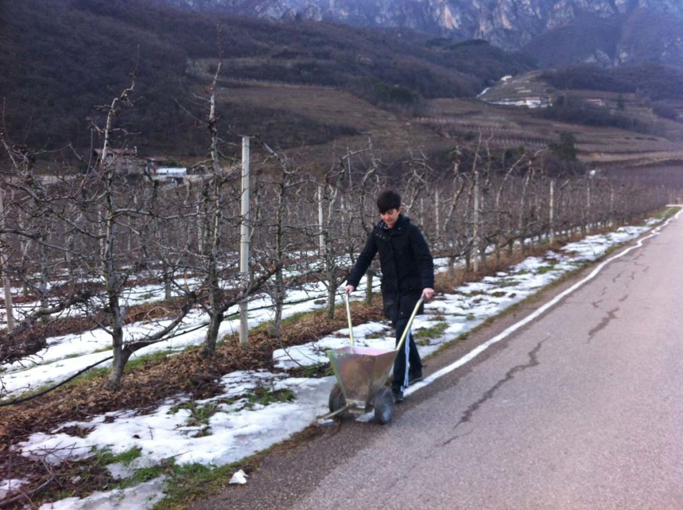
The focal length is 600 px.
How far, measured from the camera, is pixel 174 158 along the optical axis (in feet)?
82.9

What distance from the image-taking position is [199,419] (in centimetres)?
510

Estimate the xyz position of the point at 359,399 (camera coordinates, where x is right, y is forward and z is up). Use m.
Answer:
(0.15, 5.03, -1.20)

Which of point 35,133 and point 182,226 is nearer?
point 182,226

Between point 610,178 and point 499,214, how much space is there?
3435 cm

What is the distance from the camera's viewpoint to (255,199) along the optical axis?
861 centimetres

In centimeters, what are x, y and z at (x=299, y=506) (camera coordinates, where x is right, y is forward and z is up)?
(-26, 371, -155)

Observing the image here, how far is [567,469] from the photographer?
4.14 m

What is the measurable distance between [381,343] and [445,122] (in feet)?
237

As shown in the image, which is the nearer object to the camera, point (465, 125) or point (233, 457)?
point (233, 457)

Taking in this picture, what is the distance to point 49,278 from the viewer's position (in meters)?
6.56

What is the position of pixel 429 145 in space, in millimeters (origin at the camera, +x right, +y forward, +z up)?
(8023, 55125, 10067)

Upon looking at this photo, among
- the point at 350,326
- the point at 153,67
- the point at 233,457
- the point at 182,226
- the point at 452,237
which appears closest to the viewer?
the point at 233,457

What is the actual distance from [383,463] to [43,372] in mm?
5131

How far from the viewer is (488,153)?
679 inches

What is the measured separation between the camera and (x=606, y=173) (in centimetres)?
5206

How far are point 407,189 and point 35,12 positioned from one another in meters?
43.7

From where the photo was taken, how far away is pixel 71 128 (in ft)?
86.3

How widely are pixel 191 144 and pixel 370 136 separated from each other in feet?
78.8

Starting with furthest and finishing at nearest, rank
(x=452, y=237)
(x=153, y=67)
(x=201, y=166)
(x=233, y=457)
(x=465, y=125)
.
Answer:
(x=465, y=125)
(x=153, y=67)
(x=452, y=237)
(x=201, y=166)
(x=233, y=457)

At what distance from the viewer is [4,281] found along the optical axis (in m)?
8.85

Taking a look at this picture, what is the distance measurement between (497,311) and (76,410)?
7381 mm

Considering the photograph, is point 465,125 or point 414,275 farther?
point 465,125
